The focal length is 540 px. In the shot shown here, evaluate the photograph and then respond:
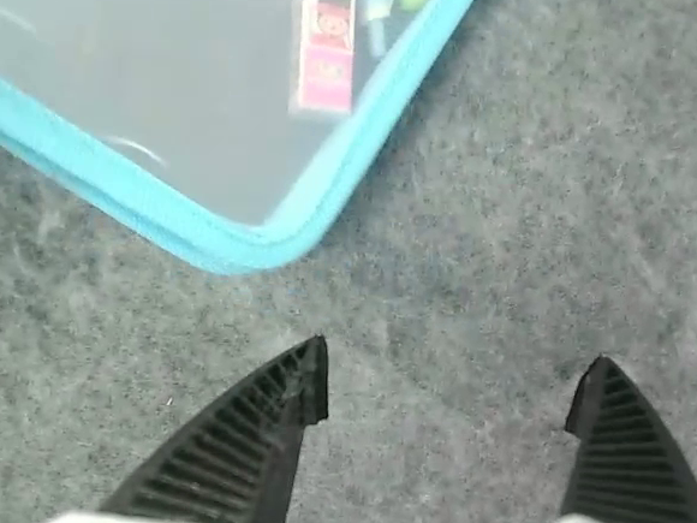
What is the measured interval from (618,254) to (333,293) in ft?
0.360

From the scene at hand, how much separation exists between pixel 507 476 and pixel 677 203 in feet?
0.406

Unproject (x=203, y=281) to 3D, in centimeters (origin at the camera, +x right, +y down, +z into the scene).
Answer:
(-5.1, 0.7, 19.3)

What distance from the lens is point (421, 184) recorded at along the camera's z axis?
0.195m

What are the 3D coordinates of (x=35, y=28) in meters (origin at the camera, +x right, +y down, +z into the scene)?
(-0.101, -0.075, 0.180)

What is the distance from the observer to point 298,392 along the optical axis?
114mm

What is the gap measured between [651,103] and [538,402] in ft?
0.393

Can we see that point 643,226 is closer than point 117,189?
No

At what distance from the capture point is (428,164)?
19.4 centimetres

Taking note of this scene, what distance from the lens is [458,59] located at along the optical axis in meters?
0.191

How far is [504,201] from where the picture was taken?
0.649 ft

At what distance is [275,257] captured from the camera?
0.158 m

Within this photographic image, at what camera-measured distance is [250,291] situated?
0.636 feet

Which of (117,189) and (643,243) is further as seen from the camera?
(643,243)

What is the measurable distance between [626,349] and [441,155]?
0.105 meters

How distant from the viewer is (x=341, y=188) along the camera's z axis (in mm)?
167

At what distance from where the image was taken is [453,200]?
19.6 cm

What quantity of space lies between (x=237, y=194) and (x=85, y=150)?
2.37 inches

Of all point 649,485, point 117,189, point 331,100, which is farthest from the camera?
point 331,100

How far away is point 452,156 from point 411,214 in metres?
0.025

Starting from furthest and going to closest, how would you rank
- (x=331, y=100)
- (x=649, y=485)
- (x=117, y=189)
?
(x=331, y=100) > (x=117, y=189) > (x=649, y=485)

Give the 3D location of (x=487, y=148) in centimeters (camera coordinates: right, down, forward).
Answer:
(5.0, -4.1, 19.5)

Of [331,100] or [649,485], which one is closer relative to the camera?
[649,485]
